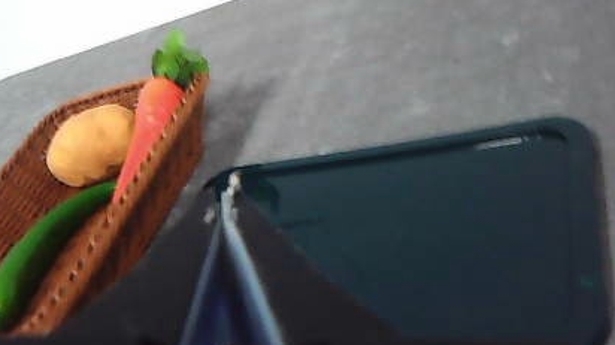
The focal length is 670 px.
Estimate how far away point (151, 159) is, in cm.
48.4
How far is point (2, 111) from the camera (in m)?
0.978
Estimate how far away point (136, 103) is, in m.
0.611
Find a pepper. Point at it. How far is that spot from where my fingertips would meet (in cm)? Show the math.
Where the fingertips would meet: pixel (227, 238), depth ≈ 12.3 cm
Pepper: pixel (6, 294), depth ≈ 48.1 cm
Ahead = object depth − fingertip depth = 48.1 − 12.3 = 35.8 cm
Right of the fingertips ≈ -15.4 cm
Down from the fingertips ≈ 12.6 cm
Straight-line distance = √(ahead² + right² + down²) = √(35.8² + (-15.4)² + 12.6²) = 41.0 cm
